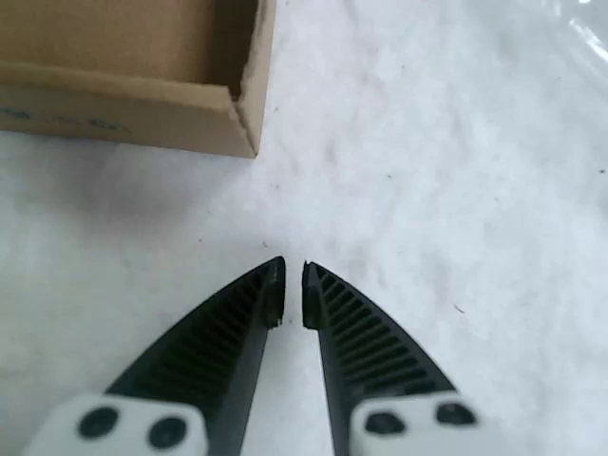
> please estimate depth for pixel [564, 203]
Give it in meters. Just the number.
0.168
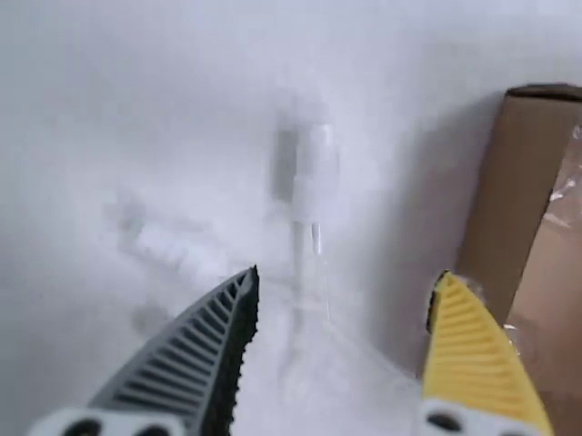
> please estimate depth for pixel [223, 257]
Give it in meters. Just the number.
0.183
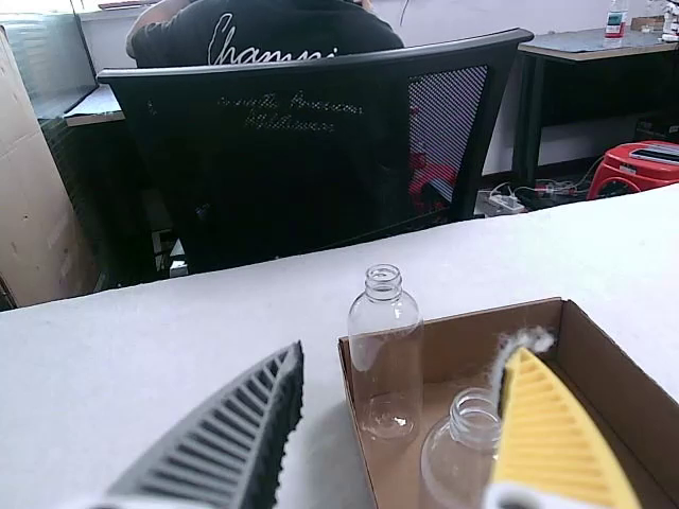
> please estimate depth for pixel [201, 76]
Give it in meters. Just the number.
0.561
